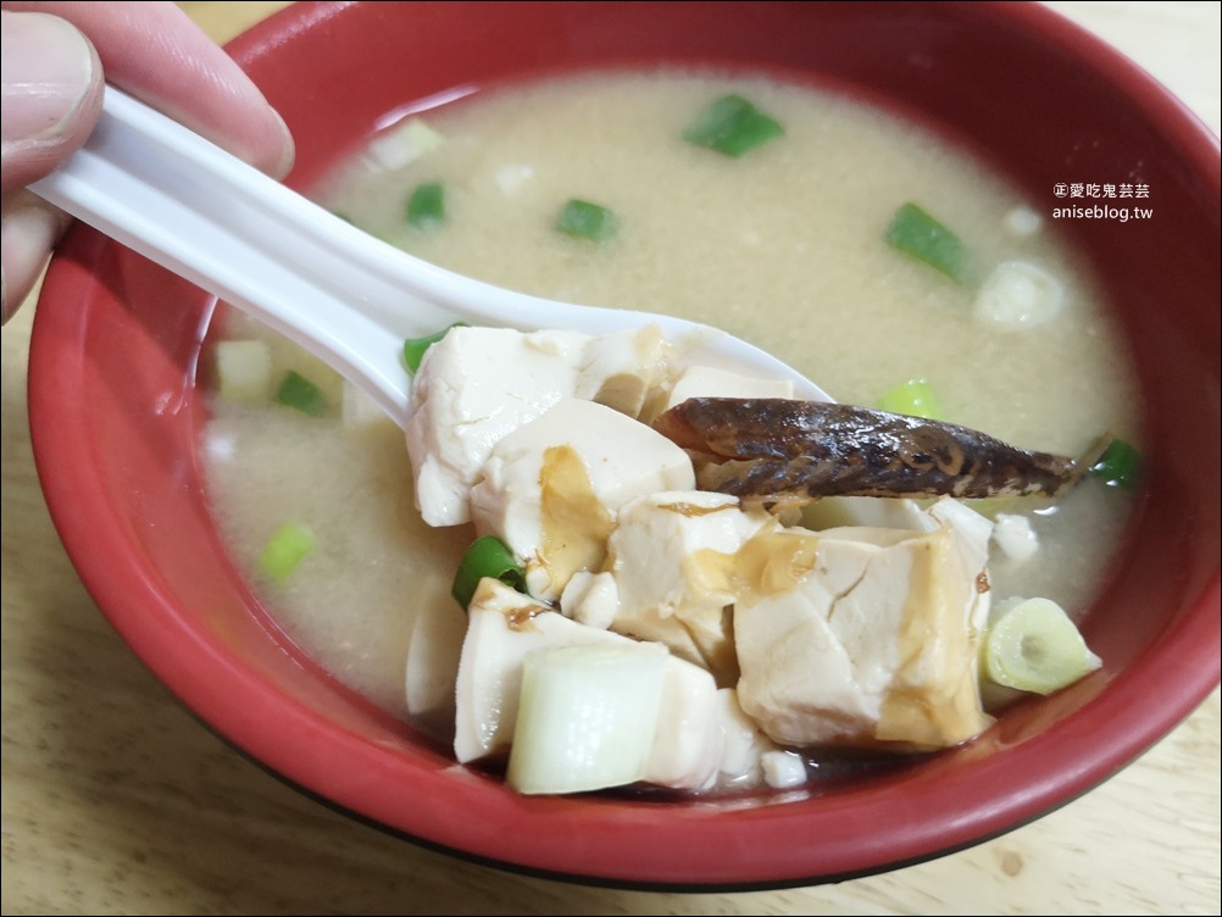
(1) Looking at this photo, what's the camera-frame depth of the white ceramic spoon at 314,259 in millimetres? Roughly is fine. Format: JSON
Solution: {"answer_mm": 196}
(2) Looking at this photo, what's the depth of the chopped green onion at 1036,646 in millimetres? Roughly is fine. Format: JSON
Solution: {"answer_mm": 178}
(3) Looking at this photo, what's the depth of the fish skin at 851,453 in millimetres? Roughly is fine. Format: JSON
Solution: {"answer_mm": 166}
